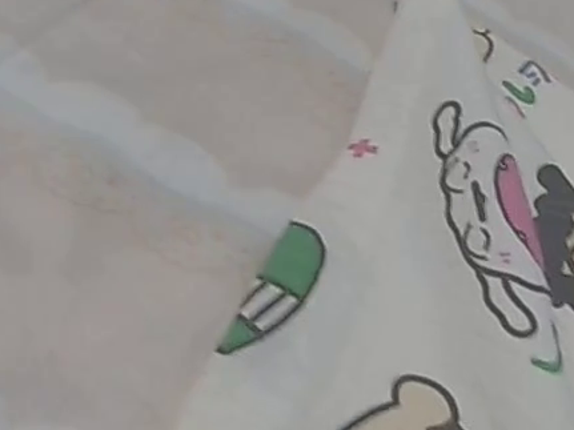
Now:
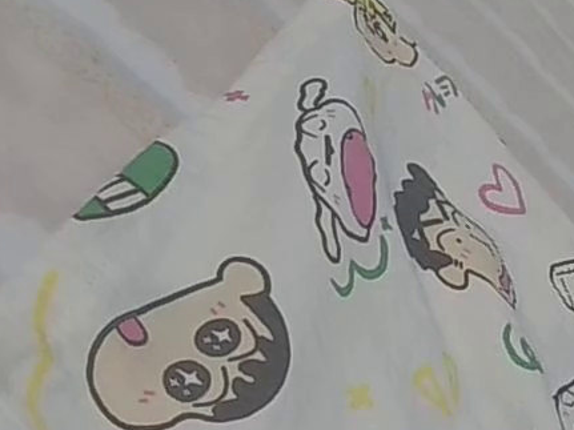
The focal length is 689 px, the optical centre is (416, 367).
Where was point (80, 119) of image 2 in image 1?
[108, 263]
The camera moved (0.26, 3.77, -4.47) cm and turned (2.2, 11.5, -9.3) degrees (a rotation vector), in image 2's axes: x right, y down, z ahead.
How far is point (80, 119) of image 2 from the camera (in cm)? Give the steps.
In image 1: (108, 263)
Lens distortion: too large to triangulate
Depth by eye: about 17.0 cm
